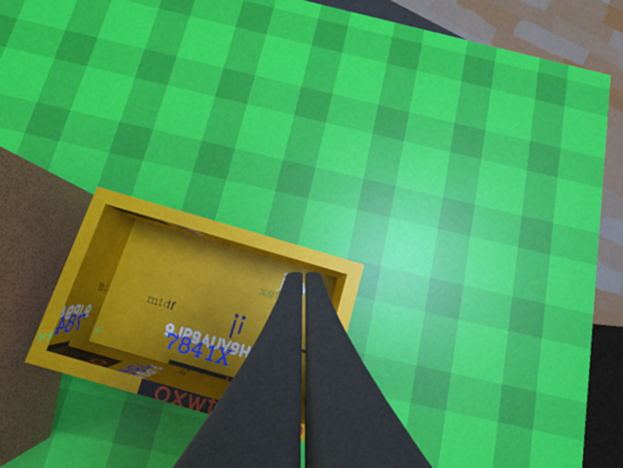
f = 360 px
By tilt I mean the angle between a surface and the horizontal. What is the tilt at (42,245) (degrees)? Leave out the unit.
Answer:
90
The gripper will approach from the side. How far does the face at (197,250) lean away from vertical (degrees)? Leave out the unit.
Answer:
90
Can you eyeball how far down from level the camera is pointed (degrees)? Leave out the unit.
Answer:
80
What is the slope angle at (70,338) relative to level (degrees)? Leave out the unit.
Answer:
90
